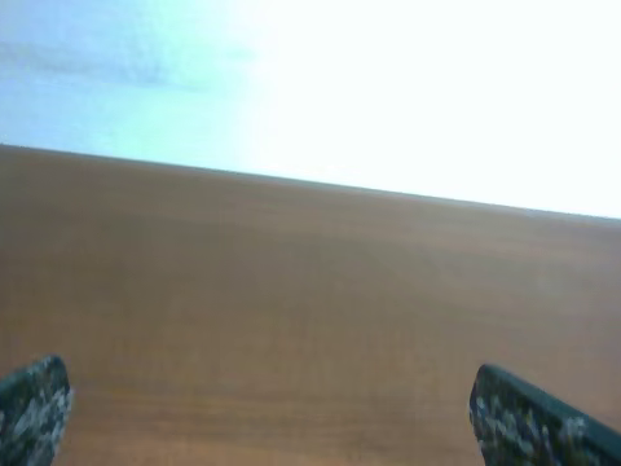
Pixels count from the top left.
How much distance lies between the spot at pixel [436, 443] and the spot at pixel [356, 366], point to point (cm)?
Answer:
8.1 cm
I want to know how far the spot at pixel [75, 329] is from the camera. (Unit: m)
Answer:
0.334 m
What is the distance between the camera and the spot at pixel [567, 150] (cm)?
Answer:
64.4 cm
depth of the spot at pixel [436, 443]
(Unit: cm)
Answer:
31.2 cm
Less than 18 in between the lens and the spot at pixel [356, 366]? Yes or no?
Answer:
yes
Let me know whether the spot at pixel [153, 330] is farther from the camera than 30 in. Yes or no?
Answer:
no
